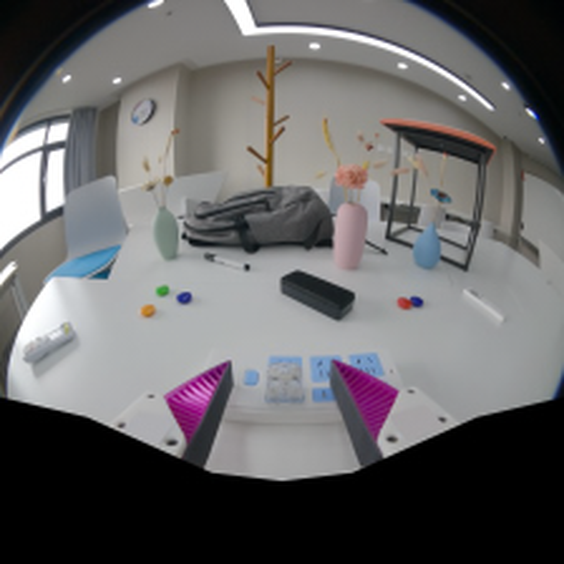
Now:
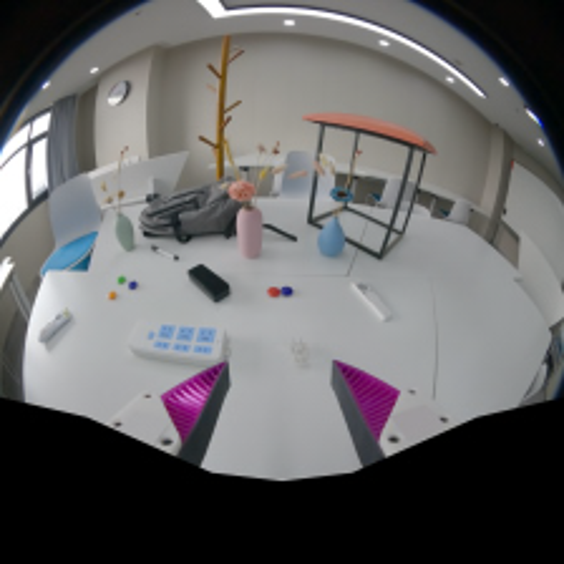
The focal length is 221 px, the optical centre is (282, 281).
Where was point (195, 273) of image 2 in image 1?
[294, 280]
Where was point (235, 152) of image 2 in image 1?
hidden
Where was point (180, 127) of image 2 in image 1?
[207, 154]
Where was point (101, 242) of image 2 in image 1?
[129, 248]
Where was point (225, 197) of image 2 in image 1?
[305, 199]
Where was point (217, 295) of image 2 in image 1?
[343, 308]
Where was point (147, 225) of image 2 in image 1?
[196, 230]
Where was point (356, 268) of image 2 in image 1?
[454, 278]
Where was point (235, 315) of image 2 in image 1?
[373, 335]
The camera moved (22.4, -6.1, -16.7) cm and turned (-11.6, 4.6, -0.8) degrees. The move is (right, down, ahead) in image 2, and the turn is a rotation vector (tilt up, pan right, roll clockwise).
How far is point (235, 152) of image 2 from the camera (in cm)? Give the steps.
Match in image 1: hidden, so can't triangulate
Estimated depth ≈ 236.4 cm
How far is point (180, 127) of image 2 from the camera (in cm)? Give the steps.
Match in image 1: (207, 154)
Lens distortion: too large to triangulate
Estimated depth ≈ 203.1 cm
